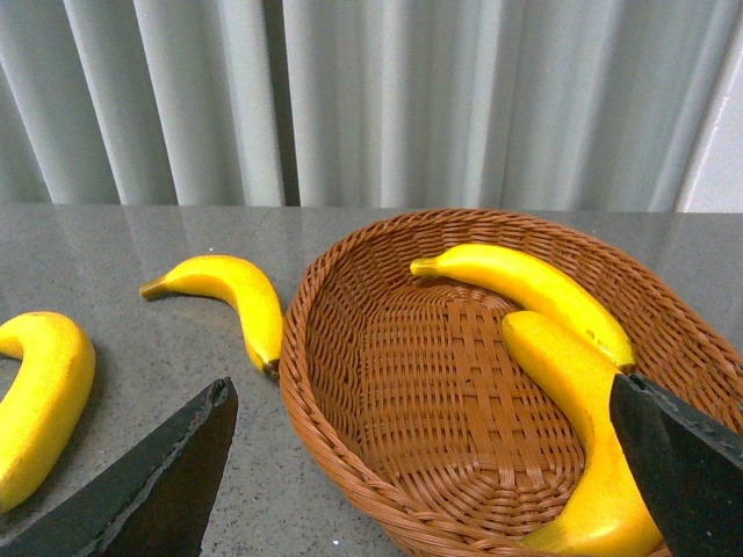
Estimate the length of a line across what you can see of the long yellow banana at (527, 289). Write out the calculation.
Physical size: about 16.1 cm
Edge pixels: (444, 252), (625, 333)
Size in the image = sqrt((625 - 444)^2 + (333 - 252)^2) = 198 px
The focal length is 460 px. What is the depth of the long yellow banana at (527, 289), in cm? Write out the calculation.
Distance from the camera = focal length * physical size / size in the image = 460 * 16.1 / 198 = 37.4 cm
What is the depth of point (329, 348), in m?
0.30
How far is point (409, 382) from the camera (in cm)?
31.7
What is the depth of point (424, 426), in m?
0.28
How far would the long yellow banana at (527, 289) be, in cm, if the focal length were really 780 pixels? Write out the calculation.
Distance from the camera = focal length * physical size / size in the image = 780 * 16.1 / 198 = 63.4 cm
